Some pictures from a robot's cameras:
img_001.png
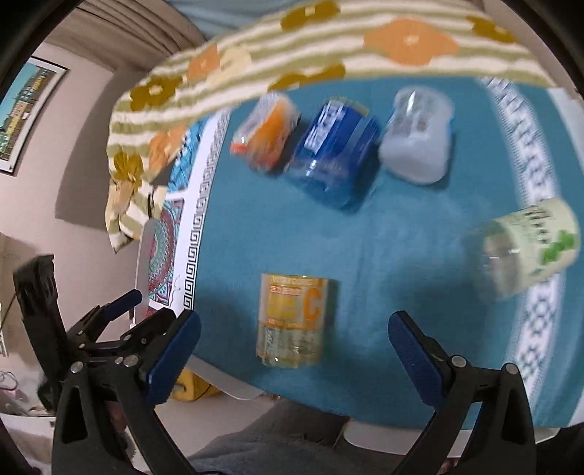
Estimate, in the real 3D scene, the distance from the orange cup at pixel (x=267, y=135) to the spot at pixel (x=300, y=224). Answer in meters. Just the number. 0.10
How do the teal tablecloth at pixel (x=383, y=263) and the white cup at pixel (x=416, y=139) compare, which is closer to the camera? white cup
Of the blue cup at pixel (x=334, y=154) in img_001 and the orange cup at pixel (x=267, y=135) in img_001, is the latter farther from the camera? Yes
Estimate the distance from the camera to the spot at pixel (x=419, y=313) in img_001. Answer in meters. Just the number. 0.16
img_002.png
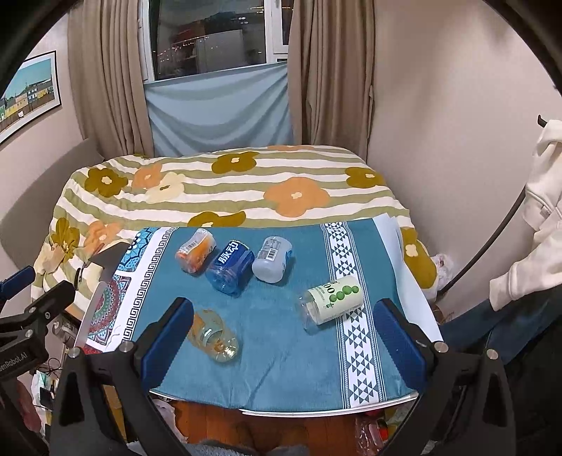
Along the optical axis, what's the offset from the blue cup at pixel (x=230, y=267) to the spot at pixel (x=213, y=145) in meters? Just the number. 1.14
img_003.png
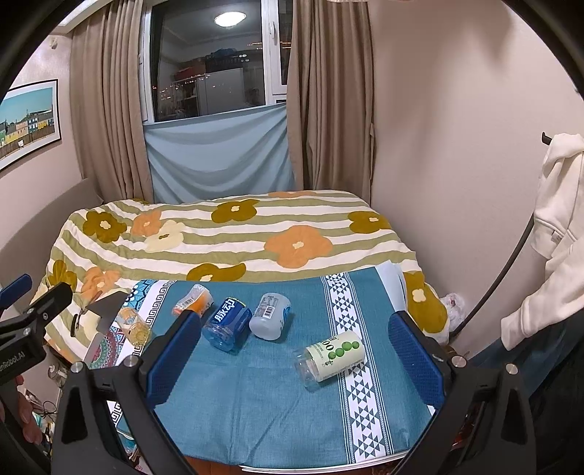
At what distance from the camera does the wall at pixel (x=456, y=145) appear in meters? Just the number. 0.64
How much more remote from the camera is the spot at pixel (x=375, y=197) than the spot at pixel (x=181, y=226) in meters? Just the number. 0.32
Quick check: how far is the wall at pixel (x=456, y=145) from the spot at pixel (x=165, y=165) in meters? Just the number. 1.79
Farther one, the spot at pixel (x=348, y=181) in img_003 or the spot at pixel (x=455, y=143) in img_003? spot at pixel (x=348, y=181) in img_003
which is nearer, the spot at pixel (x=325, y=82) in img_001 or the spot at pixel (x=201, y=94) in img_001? spot at pixel (x=325, y=82) in img_001
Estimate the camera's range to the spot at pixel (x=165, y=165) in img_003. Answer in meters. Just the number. 1.42
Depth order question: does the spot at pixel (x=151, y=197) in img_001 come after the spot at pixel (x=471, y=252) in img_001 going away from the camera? Yes
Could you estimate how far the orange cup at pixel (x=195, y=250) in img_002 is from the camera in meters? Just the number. 0.42
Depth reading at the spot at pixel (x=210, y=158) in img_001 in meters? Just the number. 0.31
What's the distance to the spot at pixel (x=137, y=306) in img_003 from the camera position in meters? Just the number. 0.46
